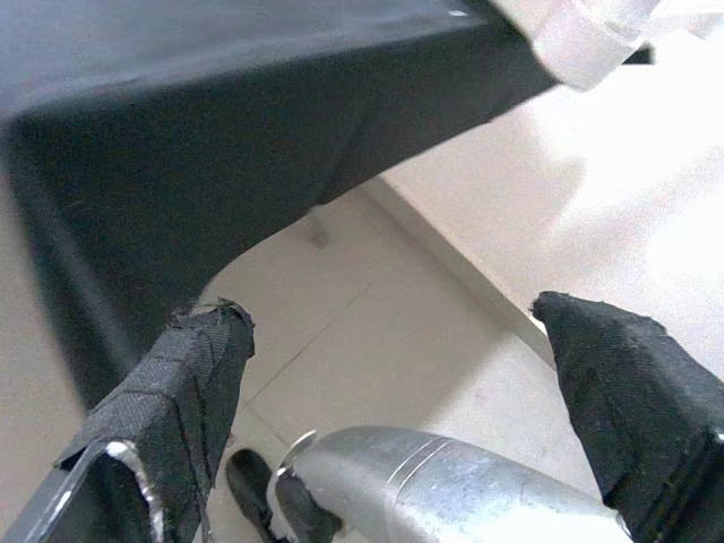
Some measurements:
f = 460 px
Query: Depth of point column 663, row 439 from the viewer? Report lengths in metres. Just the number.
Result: 0.067
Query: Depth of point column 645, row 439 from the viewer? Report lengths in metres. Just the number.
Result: 0.071
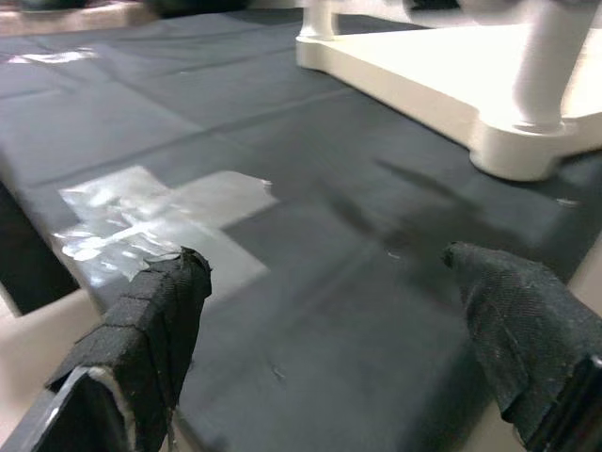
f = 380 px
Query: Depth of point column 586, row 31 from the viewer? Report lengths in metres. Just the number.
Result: 0.220
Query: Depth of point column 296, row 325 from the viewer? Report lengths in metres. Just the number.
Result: 0.168
